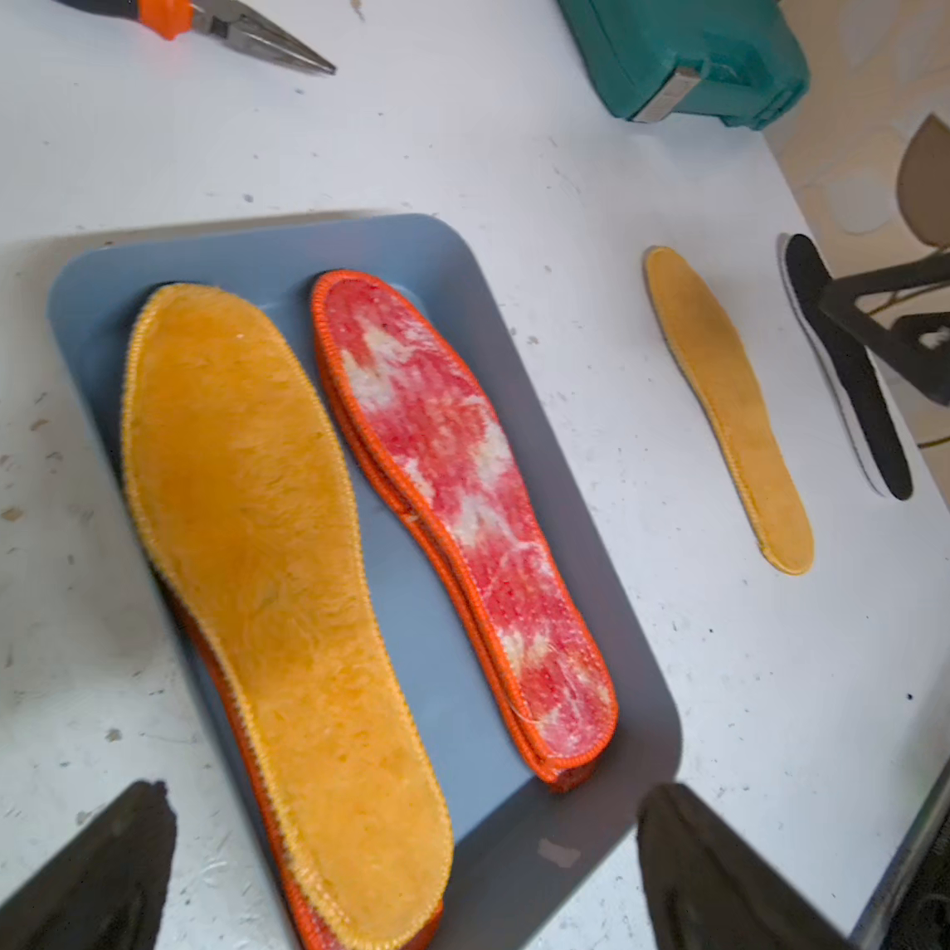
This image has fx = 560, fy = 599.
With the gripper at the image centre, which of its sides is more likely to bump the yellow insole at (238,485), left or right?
left
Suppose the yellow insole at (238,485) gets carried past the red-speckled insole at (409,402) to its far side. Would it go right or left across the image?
right
